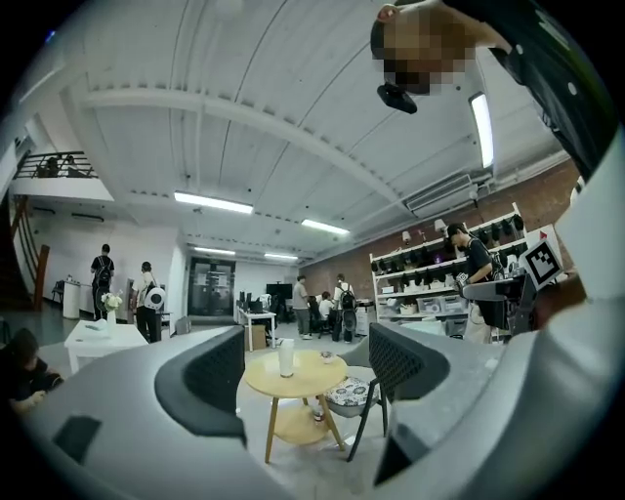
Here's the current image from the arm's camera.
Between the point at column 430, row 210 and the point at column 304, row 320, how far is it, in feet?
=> ~13.4 feet.
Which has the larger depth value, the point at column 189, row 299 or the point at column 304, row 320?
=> The point at column 189, row 299.
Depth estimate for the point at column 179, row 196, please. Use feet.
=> ~5.5 feet.
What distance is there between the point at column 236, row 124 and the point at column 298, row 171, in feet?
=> ~3.6 feet.
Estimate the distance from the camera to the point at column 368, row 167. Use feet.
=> ~6.8 feet.
